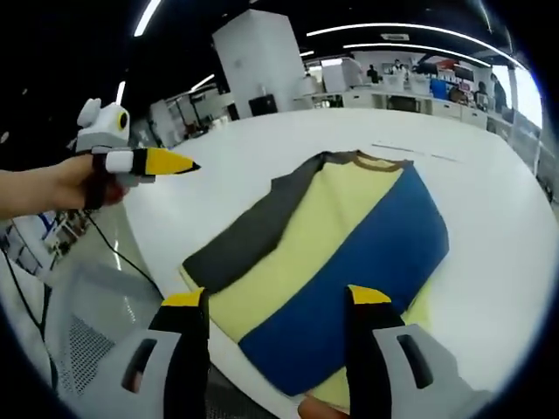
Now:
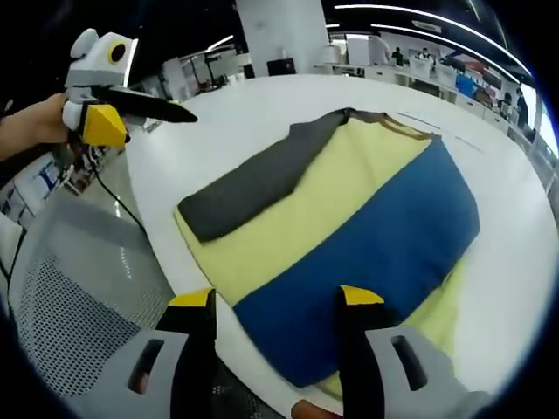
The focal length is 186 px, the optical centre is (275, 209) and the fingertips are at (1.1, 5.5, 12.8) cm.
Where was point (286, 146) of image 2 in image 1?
[269, 202]
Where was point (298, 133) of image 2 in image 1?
[279, 188]
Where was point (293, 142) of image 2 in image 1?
[275, 197]
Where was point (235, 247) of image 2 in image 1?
[235, 296]
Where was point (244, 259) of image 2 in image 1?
[243, 306]
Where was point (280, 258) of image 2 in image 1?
[274, 300]
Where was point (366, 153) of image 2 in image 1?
[340, 198]
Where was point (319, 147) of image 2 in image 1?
[298, 198]
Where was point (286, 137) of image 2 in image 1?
[269, 193]
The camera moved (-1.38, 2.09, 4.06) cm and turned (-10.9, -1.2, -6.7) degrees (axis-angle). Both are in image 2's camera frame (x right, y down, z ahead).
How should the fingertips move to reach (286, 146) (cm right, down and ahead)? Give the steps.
Same point in image 1: (269, 202)
Lens distortion: too large to triangulate
Depth ~ 27.1 cm
Right of the camera ~ 1.7 cm
Down from the camera ~ -9.7 cm
From the fingertips = (right, down, depth) - fingertips = (1.7, -9.7, 27.1) - (1.1, 5.5, 12.8) = (0.6, -15.2, 14.3) cm
Between the fingers? no
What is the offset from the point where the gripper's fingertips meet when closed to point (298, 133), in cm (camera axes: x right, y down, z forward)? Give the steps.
Same point in image 1: (279, 188)
Lens distortion: too large to triangulate
Depth ~ 29.0 cm
Right of the camera ~ 3.7 cm
Down from the camera ~ -12.7 cm
From the fingertips = (right, down, depth) - fingertips = (3.7, -12.7, 29.0) - (1.1, 5.5, 12.8) = (2.6, -18.2, 16.2) cm
Between the fingers? no
